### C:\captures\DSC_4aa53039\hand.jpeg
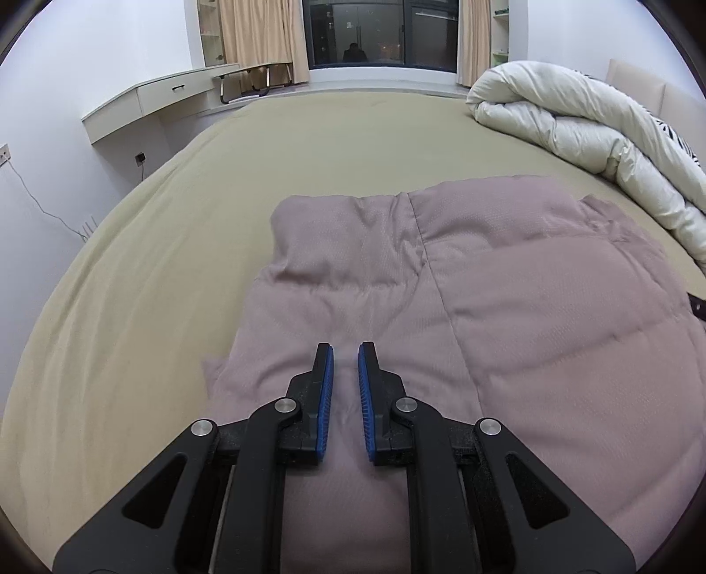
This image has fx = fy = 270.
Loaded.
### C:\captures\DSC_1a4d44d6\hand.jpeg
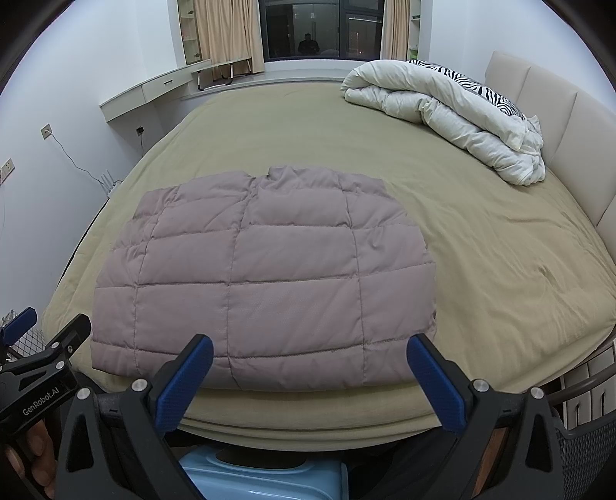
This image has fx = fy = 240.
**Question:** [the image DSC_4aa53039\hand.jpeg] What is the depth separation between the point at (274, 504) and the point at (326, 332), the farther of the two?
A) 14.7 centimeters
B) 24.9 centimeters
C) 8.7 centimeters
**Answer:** C

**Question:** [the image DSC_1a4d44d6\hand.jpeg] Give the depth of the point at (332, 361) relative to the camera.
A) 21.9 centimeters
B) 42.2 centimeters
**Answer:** A

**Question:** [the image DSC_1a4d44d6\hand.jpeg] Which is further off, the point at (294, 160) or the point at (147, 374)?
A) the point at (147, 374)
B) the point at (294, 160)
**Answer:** B

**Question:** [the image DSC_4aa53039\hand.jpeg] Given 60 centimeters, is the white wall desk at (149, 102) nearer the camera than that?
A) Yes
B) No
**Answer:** B

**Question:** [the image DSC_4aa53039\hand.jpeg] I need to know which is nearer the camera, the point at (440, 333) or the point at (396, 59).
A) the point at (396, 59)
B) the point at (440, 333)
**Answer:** B

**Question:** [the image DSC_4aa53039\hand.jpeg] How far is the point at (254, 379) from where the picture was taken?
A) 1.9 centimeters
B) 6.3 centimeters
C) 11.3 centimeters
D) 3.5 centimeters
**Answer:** C

